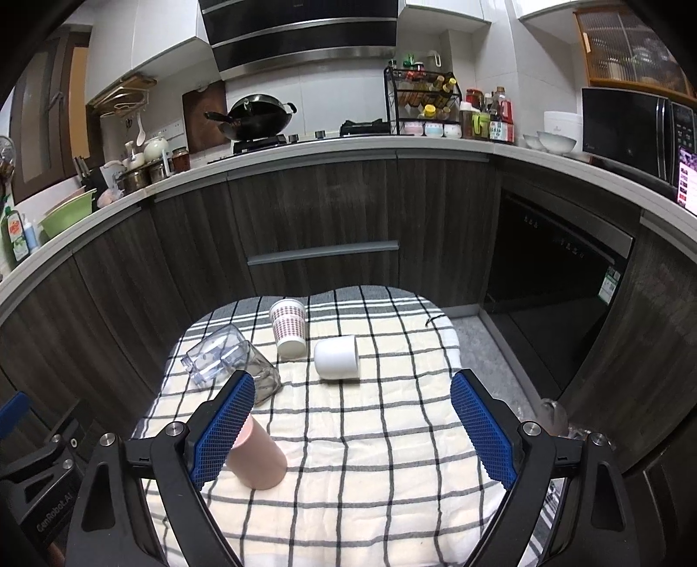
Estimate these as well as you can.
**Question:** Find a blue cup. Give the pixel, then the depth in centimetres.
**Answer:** This photo doesn't show any blue cup.

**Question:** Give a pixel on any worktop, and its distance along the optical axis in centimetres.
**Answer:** (349, 146), 77.1 cm

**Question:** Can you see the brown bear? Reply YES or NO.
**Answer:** NO

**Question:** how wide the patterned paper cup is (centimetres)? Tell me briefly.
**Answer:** I'd estimate 6.0 cm.

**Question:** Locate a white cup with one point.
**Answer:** (337, 360)

